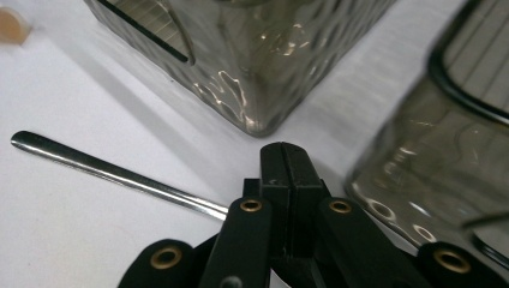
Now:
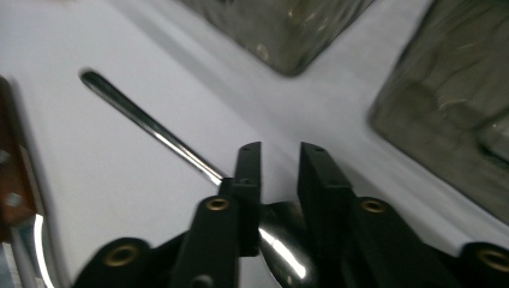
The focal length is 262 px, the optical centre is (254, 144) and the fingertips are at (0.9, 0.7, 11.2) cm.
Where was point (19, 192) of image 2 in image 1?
out of view
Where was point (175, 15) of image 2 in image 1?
[135, 66]
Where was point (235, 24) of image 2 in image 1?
[199, 84]
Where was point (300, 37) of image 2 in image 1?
[270, 102]
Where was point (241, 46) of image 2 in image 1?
[208, 104]
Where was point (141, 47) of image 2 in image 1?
[93, 103]
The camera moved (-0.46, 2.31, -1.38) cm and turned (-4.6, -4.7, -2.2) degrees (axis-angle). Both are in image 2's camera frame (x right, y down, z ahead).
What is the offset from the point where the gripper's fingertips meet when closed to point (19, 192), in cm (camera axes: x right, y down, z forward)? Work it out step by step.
In image 1: out of view, so can't triangulate
Estimated depth ≈ 12.3 cm
Right of the camera = (x − centre x) × depth / focal length = (19 − 254) × 12.3 / 262 = -11.0 cm
Down from the camera = (y − centre y) × depth / focal length = (192 − 144) × 12.3 / 262 = 2.3 cm
Offset = (right, down, depth) − fingertips = (-11.0, 2.3, 12.3) − (0.9, 0.7, 11.2) = (-11.9, 1.6, 1.1) cm
Between the fingers? no
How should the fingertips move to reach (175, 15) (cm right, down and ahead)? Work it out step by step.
In image 1: (135, 66)
Lens distortion: small
Corrected for the turn = (135, 66) rotated by (4.6, 4.7, 2.2) degrees = (161, 41)
Shift in y = 41 − 15 = 26 px
Pixels from centre = 41 − 144 = -103 px
Depth = (focal length × move down − pixels from centre × move ahead) / shift = (262 × 2.31 − (-103) × (-1.38)) / 26 = (605.22 − 142.14) / 26 = 463.08 / 26 = 17.8 cm
Right of the camera = (x − centre x) × depth / focal length = (175 − 254) × 17.8 / 262 = -5.4 cm
Down from the camera = (y − centre y) × depth / focal length = (15 − 144) × 17.8 / 262 = -8.8 cm
Offset = (right, down, depth) − fingertips = (-5.4, -8.8, 17.8) − (0.9, 0.7, 11.2) = (-6.3, -9.5, 6.6) cm
Between the fingers? no
